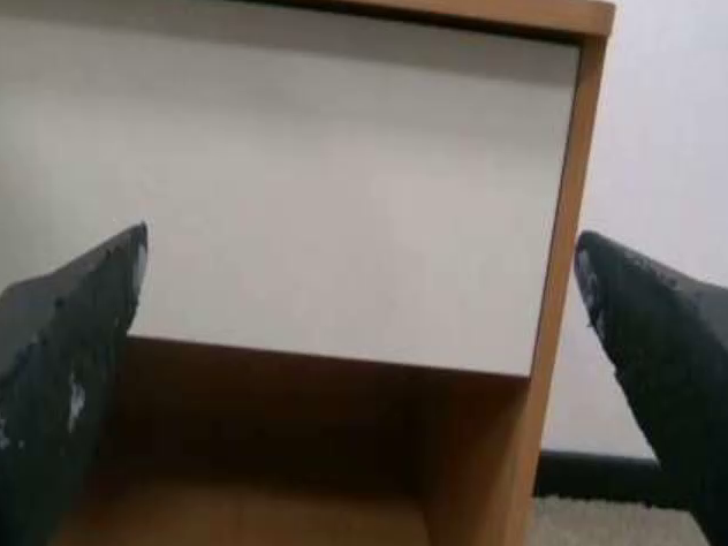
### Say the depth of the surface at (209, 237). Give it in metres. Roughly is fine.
Approximately 0.30 metres

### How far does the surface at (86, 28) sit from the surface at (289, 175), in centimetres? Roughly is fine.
Approximately 12 centimetres

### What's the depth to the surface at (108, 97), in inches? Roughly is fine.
Approximately 11 inches

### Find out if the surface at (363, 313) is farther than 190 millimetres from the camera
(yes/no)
Yes

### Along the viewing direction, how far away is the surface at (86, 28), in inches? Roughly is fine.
Approximately 10 inches

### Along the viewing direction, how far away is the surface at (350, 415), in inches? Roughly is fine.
Approximately 27 inches

